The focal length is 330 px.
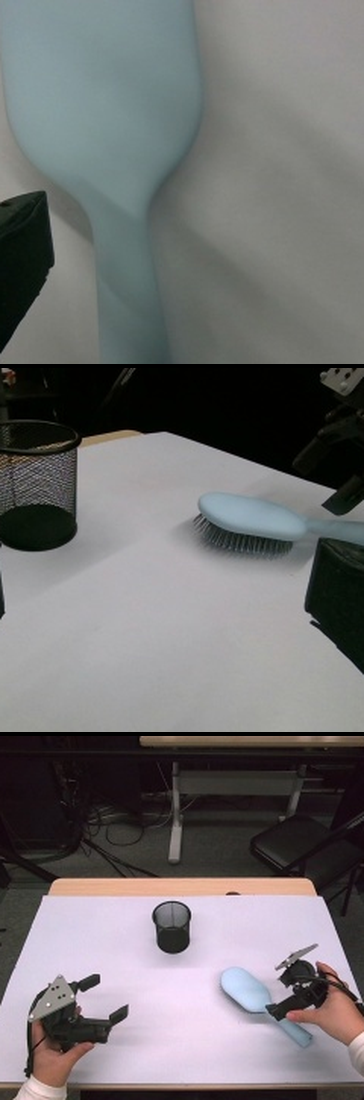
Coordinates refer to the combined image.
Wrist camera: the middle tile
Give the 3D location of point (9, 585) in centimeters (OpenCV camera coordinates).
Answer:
(-14.3, 3.0, 25.6)

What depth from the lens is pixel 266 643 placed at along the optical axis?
26.6 centimetres

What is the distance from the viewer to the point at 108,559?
310mm

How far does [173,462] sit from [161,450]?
0.059 m

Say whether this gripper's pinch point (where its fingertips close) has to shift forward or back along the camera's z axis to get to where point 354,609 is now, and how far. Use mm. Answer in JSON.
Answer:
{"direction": "back", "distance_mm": 23}

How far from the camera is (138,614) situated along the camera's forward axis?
0.261 meters

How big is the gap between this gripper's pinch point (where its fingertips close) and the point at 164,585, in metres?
0.187

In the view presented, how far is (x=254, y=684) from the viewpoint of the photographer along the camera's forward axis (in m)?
0.232

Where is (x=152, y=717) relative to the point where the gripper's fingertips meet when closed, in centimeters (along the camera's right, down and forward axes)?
(-1.1, 9.8, 8.4)

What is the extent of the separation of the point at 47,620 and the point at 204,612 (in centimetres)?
12.5

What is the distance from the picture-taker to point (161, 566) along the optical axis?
31.9cm

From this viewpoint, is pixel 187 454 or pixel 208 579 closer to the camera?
pixel 208 579

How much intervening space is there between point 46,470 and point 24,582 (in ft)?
0.314

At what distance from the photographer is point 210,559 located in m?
0.342

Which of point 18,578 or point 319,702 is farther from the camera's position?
point 18,578

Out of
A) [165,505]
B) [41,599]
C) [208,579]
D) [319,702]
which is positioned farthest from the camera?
[165,505]

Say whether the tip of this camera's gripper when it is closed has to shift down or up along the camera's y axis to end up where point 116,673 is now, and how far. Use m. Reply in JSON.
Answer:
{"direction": "down", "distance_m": 0.080}

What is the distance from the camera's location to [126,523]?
1.216ft

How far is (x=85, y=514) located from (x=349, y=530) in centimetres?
28.6

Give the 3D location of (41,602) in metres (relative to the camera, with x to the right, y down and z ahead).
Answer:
(-0.111, 0.042, 0.249)

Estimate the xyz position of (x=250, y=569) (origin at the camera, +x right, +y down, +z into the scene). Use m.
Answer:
(0.067, 0.019, 0.343)

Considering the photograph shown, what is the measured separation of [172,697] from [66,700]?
0.066m

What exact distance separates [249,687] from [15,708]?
14.9 centimetres

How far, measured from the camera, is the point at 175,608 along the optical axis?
0.275m

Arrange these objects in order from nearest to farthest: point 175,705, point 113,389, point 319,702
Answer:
point 175,705 → point 319,702 → point 113,389

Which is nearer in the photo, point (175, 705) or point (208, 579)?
point (175, 705)

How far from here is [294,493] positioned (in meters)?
0.529
